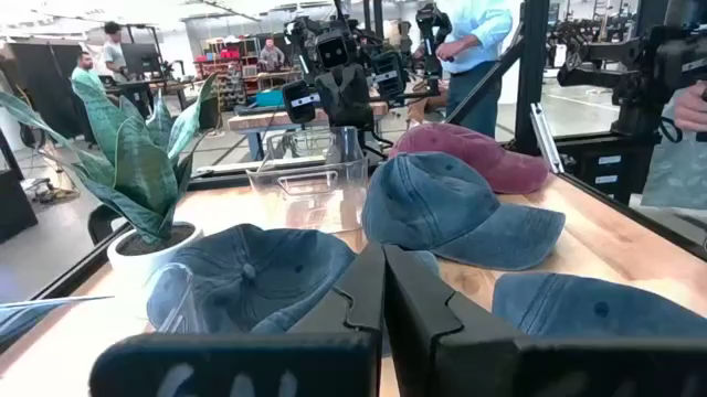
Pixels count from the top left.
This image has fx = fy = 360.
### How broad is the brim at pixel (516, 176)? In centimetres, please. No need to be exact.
Around 7 cm

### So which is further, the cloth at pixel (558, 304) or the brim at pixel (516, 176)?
The brim

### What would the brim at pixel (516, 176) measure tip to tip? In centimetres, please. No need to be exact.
Around 9 cm

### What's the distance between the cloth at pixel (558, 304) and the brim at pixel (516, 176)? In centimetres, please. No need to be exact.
Around 36 cm

